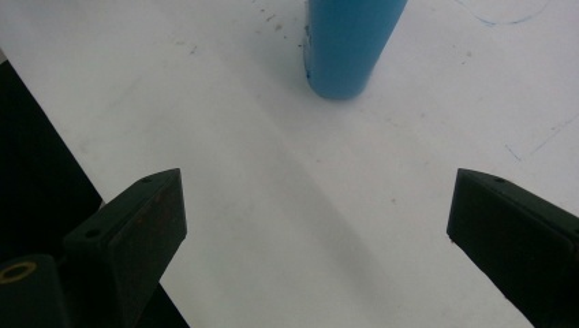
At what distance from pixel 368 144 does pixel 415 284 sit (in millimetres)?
102

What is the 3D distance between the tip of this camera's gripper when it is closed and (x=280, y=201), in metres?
0.10

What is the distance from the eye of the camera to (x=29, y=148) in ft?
1.05

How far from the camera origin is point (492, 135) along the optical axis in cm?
20.8

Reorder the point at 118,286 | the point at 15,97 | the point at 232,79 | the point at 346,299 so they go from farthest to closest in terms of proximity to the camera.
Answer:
the point at 15,97, the point at 232,79, the point at 346,299, the point at 118,286

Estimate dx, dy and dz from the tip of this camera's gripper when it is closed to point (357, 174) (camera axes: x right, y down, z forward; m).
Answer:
(0.040, -0.001, 0.100)

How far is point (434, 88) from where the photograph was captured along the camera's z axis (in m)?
0.21

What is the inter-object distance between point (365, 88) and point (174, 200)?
0.16 m

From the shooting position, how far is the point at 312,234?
8.23 inches

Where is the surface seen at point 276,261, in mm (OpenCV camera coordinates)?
(-8, 68, 208)

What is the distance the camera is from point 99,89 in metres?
0.23

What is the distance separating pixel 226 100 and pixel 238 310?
15.2 centimetres

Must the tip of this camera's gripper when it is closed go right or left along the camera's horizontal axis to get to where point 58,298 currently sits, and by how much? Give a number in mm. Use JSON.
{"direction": "left", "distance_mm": 48}

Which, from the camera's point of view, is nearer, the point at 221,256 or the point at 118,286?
the point at 118,286

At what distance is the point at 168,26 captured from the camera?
235mm

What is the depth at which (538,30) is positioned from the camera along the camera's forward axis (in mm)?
215

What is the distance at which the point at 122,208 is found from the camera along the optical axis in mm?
70

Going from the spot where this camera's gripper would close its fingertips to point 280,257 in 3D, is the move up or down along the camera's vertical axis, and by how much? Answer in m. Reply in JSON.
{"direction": "down", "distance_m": 0.057}

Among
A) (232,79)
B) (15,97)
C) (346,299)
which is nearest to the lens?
(346,299)

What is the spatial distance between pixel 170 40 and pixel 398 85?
0.590 ft

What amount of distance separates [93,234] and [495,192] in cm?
9.7

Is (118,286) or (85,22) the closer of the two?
(118,286)

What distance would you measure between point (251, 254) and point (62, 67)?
8.40 inches

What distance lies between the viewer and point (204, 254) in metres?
0.21

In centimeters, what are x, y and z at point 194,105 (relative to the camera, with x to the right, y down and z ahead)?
(-7.2, -4.5, 22.6)

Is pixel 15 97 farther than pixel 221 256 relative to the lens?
Yes

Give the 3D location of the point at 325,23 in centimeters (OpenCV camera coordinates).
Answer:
(1.7, -6.5, 13.7)
